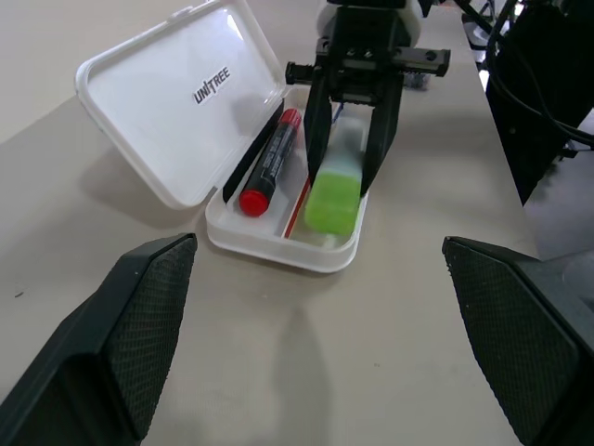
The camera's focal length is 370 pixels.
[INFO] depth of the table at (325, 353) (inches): 6.8
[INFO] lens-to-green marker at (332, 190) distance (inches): 8.0
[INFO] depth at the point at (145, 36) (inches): 7.4
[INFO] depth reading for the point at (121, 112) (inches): 6.8
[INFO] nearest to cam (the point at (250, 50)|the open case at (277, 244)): open case at (277, 244)
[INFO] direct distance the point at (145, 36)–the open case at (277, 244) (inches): 5.1
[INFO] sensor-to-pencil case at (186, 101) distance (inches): 8.2
